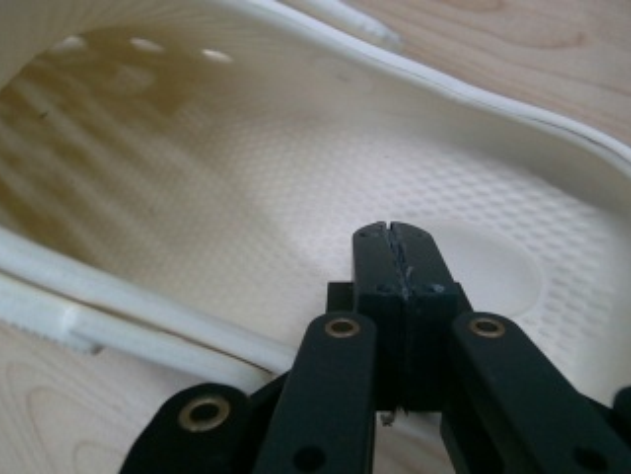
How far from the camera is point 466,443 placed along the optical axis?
67mm

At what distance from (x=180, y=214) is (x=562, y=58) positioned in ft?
0.509

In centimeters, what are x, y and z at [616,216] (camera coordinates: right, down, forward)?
(8.4, -0.6, 11.1)

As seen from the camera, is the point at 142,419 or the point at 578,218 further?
the point at 142,419

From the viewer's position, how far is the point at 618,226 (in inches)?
4.37

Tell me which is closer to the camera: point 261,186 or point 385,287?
point 385,287

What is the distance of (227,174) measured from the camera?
17.2 centimetres

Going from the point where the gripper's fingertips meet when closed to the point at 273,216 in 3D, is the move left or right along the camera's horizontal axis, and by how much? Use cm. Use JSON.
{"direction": "left", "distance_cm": 3.4}

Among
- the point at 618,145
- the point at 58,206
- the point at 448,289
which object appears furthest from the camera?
the point at 58,206

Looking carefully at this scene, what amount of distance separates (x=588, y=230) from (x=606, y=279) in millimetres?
15

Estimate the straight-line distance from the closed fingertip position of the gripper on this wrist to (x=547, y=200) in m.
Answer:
0.055

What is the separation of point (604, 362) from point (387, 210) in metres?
0.076

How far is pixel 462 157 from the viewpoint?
13.8 centimetres

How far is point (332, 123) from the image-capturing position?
16.4 cm

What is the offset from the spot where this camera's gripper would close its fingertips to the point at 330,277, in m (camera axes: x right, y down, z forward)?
(-0.014, 0.008, 0.038)

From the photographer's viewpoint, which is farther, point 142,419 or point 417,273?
point 142,419

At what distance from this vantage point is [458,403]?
2.82 inches

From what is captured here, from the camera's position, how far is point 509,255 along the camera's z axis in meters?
0.122

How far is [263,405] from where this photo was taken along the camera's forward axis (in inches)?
2.52

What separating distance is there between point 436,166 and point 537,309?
56 mm

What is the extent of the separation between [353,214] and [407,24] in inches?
3.30

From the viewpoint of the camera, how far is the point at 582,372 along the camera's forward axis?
0.102 metres

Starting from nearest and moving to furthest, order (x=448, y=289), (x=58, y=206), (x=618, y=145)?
(x=448, y=289), (x=618, y=145), (x=58, y=206)

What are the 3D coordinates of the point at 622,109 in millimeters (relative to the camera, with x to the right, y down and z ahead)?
(105, -44, 137)

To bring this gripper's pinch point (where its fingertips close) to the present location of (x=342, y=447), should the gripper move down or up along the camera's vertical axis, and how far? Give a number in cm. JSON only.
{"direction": "down", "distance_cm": 1.8}

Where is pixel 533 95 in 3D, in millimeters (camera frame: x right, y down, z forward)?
(79, -51, 147)

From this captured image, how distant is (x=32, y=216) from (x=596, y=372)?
0.693 feet
